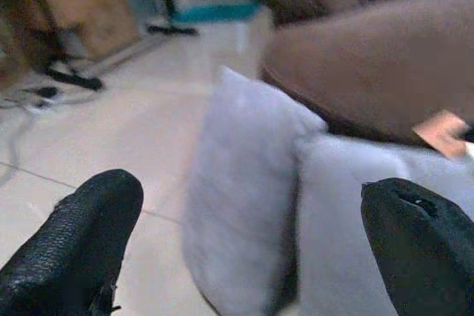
The breadth of the orange tag located at (442, 131) is about 4.7 centimeters.
The distance from the camera to the orange tag located at (442, 131) is 35.4 centimeters.
The real-world distance between the orange tag located at (442, 131) and the grey pillow located at (238, 234) is approximately 28.5 centimeters.
